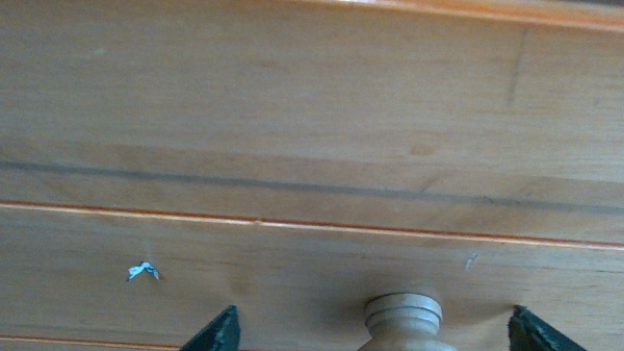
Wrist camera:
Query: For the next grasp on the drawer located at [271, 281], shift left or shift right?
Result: Left
